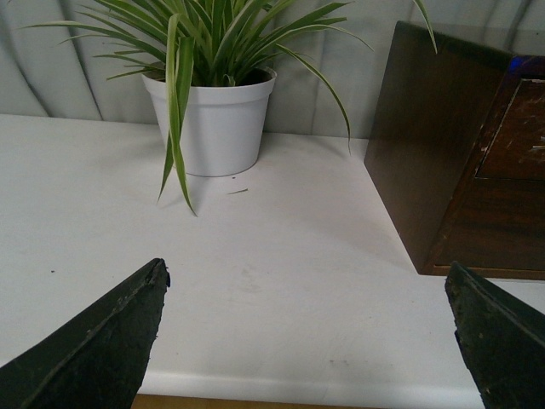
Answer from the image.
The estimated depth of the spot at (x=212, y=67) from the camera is 43.1 cm.
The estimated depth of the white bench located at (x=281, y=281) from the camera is 32.7 cm.
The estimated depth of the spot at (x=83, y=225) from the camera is 38.0 cm.
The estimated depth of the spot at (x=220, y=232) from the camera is 38.5 cm.
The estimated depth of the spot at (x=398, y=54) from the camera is 42.9 cm.
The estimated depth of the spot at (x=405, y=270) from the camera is 35.1 cm.
